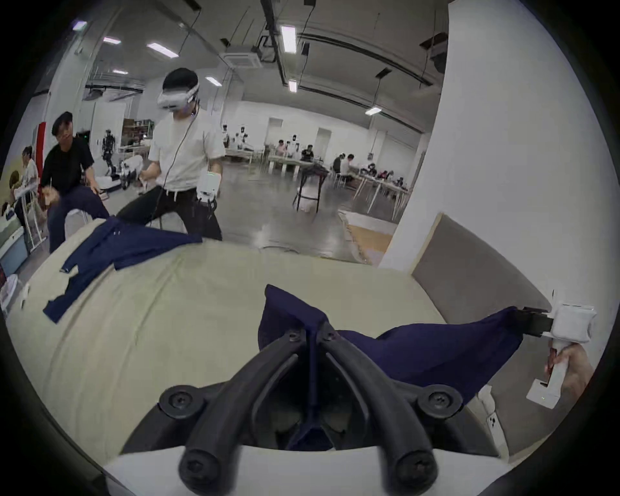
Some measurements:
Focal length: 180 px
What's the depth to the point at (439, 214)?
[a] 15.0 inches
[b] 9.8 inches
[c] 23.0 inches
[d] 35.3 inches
[d] 35.3 inches

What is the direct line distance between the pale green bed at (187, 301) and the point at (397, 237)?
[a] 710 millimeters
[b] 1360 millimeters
[b] 1360 millimeters

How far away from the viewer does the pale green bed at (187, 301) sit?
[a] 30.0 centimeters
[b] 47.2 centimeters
[b] 47.2 centimeters

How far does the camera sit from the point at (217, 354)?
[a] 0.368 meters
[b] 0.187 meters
[a] 0.368 meters

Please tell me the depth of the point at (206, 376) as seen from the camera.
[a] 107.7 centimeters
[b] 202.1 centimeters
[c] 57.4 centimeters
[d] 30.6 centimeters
[d] 30.6 centimeters

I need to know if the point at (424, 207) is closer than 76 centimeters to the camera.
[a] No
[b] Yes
[a] No

